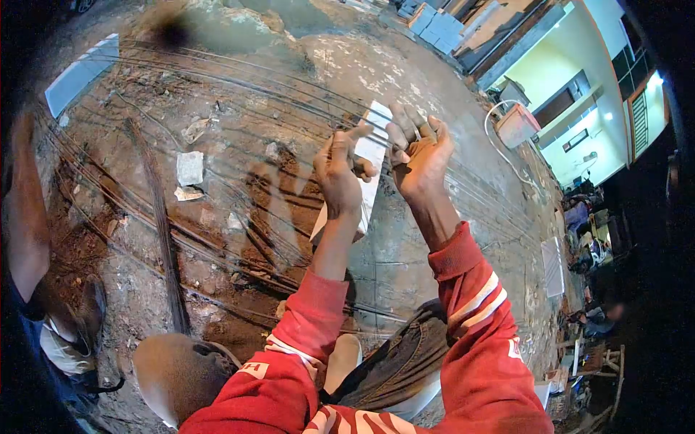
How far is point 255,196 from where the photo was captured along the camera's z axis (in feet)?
2.287

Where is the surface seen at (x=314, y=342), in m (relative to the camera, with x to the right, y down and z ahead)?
(-0.042, 0.199, 0.283)

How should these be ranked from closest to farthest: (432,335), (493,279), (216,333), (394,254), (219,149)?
(493,279), (432,335), (216,333), (219,149), (394,254)

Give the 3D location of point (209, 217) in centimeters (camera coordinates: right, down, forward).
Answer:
(-42.2, 3.1, 60.8)

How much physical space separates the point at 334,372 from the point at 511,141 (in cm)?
339.9

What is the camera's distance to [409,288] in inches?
31.33

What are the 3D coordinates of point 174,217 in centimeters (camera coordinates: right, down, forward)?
(-51.7, 3.0, 53.7)

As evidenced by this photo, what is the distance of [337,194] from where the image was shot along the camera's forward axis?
0.276 m

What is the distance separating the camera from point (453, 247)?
0.275 meters

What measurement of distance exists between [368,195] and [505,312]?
454 mm

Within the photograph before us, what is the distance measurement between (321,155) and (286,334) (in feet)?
0.885

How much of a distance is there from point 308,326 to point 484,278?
0.262 m

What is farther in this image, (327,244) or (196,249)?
(196,249)

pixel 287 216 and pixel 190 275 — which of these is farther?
pixel 287 216

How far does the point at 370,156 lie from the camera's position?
2.244 feet

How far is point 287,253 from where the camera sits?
2.187 ft

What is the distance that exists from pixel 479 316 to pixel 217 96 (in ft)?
3.643

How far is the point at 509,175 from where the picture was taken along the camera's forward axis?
74.79 inches

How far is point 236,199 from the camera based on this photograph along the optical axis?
0.664 meters

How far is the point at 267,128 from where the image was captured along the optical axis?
0.813m

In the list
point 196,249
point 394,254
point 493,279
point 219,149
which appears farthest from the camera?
point 394,254

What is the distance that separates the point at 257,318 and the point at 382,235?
1.730ft

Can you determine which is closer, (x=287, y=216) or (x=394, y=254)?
(x=287, y=216)
